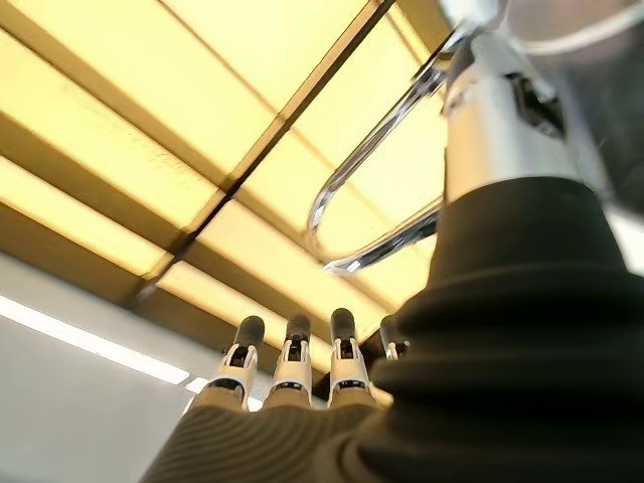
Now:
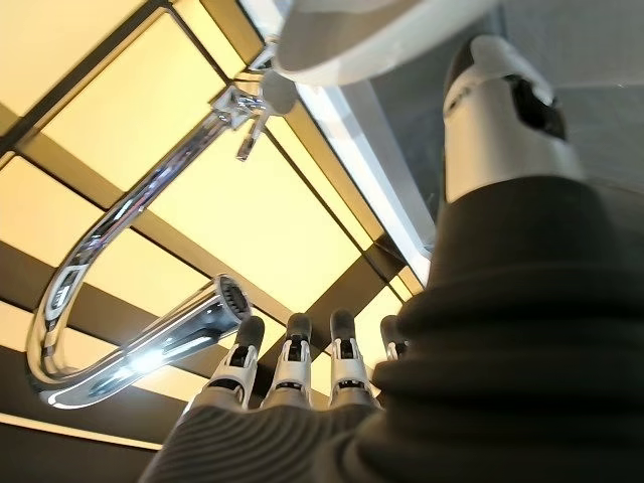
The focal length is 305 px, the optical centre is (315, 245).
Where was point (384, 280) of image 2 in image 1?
hidden
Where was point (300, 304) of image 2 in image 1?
hidden
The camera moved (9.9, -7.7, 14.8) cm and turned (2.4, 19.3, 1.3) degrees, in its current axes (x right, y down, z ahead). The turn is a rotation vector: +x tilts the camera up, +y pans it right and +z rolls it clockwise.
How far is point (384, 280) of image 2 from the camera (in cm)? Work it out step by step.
In image 1: hidden, so can't triangulate
Depth: about 64.3 cm
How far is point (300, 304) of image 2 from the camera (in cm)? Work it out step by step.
In image 1: hidden, so can't triangulate
Depth: about 67.0 cm
